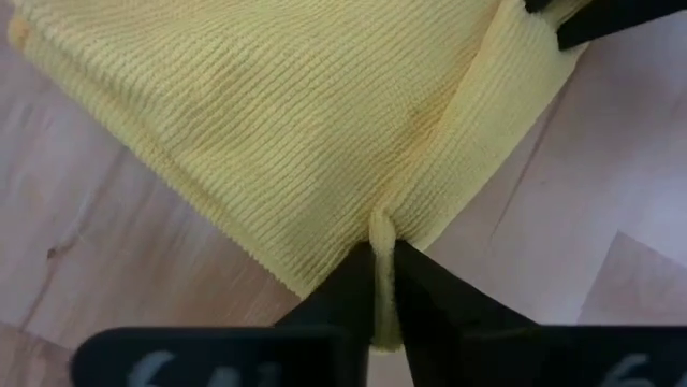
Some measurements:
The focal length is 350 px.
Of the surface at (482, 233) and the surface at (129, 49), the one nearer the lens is the surface at (129, 49).
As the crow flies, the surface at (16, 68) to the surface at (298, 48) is 8.2 cm.
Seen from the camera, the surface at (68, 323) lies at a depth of 10.2 cm.
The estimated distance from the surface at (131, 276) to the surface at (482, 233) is 11.2 cm.
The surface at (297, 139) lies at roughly 10.3 cm from the camera.
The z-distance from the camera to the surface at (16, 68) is 10.0 cm.
